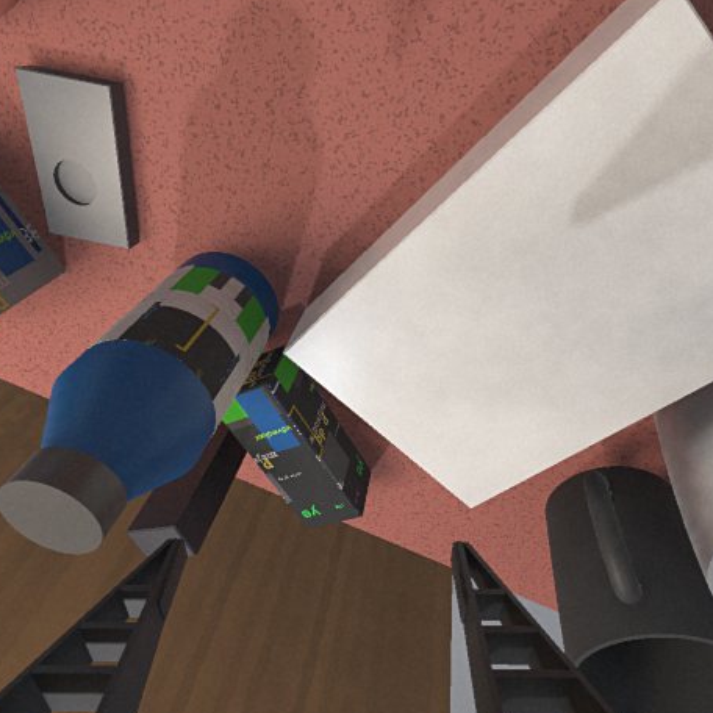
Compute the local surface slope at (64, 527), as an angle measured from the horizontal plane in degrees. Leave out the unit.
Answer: 0
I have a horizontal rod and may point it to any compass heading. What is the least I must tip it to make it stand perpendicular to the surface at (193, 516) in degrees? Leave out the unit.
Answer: 0
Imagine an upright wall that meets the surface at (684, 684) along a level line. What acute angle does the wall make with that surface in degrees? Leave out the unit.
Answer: 0
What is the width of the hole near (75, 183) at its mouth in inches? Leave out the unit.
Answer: 0.7
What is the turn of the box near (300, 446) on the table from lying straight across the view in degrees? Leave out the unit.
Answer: 62
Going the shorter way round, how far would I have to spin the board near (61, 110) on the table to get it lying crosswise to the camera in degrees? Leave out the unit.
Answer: 82
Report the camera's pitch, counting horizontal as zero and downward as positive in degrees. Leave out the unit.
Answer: 55
